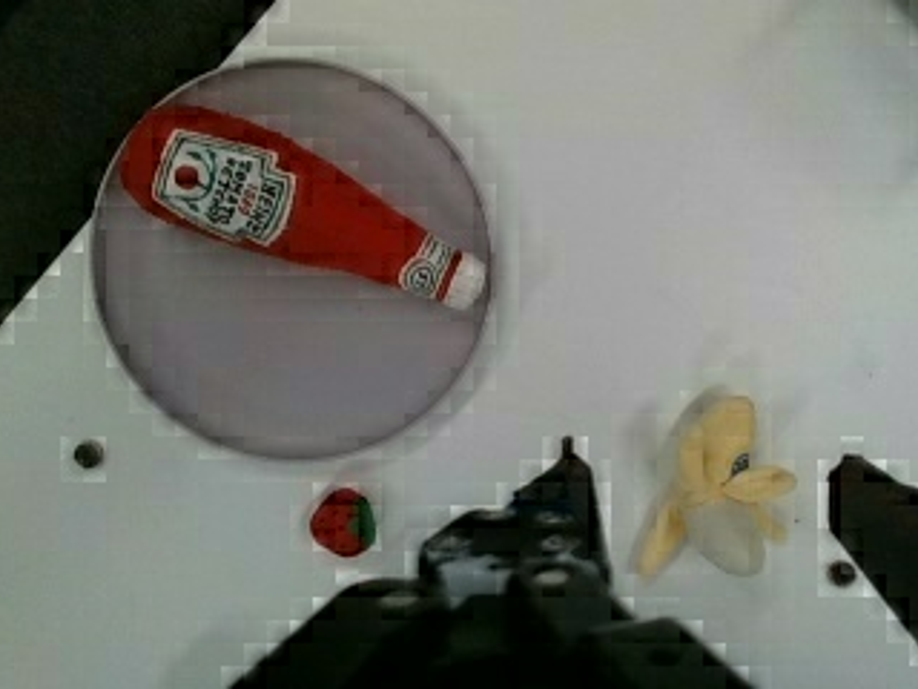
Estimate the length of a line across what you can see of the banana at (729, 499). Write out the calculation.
True size: about 6.7 cm
Edge pixels: (674, 479), (771, 514)
Size in the image = sqrt((771 - 674)^2 + (514 - 479)^2) = 103 px
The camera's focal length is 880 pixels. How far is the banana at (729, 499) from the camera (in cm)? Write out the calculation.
Depth = focal length * true size / size in the image = 880 * 6.7 / 103 = 57.2 cm
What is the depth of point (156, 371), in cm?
55.2
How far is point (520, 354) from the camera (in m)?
0.561
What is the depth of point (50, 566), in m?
0.563
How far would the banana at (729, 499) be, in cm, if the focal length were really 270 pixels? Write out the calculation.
Depth = focal length * true size / size in the image = 270 * 6.7 / 103 = 17.6 cm
